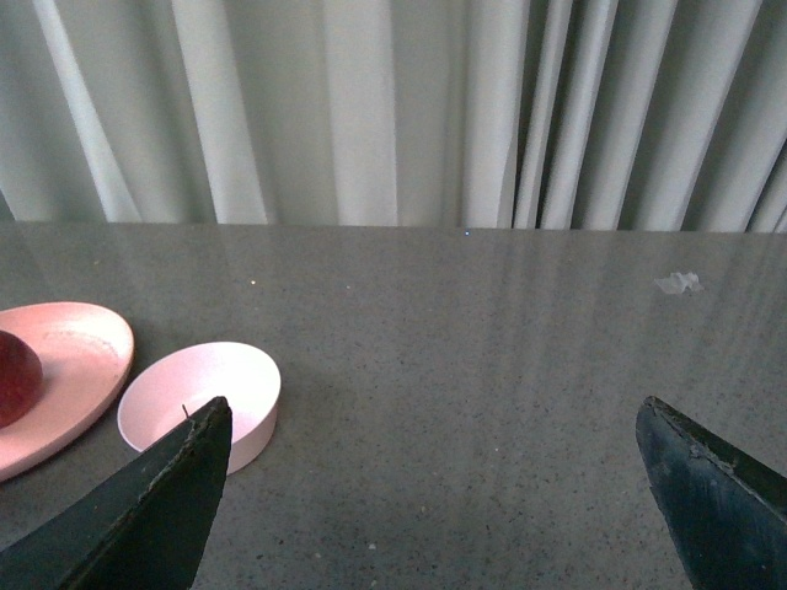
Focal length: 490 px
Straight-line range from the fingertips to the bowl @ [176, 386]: 0.372 meters.
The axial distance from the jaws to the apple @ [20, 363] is 0.246 meters.
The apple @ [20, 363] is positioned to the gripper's left.
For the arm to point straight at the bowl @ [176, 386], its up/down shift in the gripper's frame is 0.201 meters down.
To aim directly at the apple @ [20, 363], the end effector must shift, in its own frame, down.
